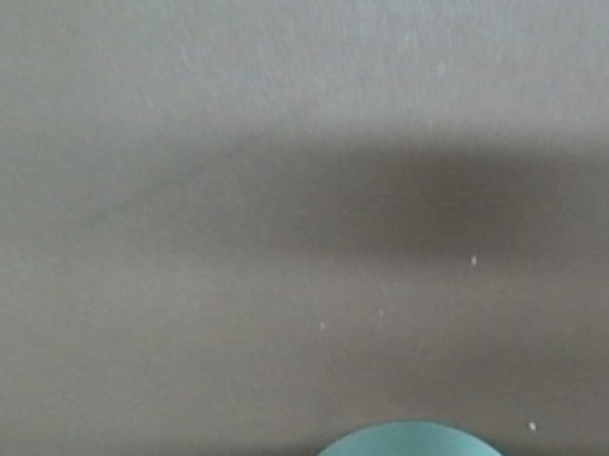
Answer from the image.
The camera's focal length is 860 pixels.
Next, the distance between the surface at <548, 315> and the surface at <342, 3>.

4 in

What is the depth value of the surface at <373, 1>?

9 in

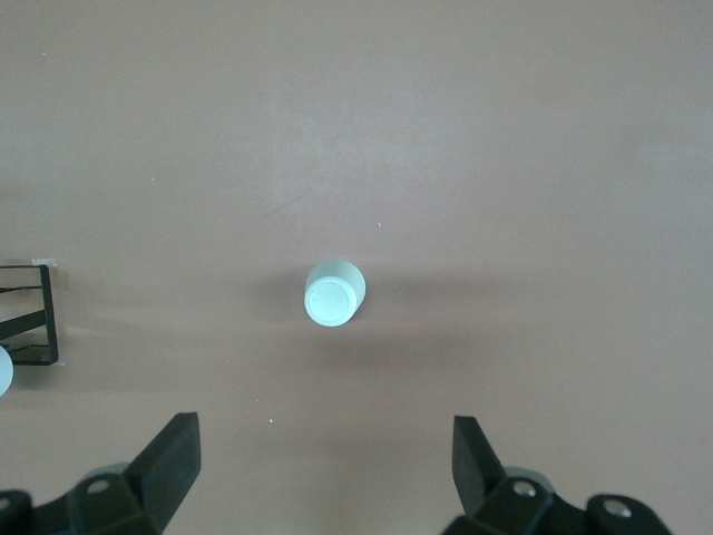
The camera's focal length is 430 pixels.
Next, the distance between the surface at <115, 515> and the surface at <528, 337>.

21 in

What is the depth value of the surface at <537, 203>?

21 in

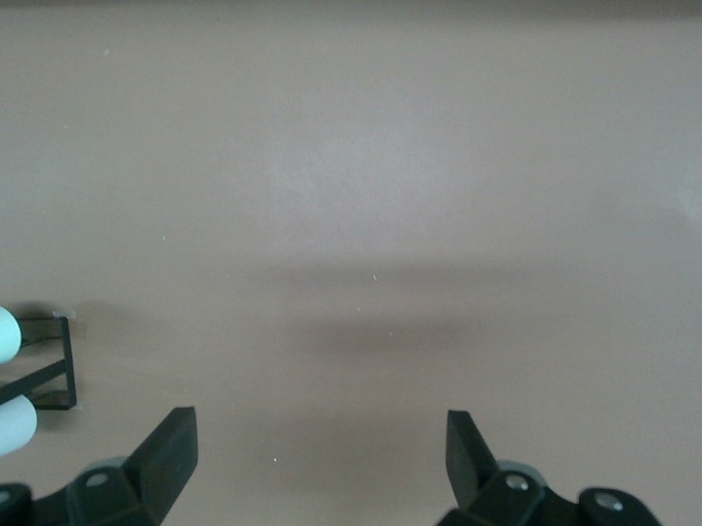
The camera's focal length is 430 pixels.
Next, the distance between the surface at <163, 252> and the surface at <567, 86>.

22 in

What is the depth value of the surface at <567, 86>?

21 in

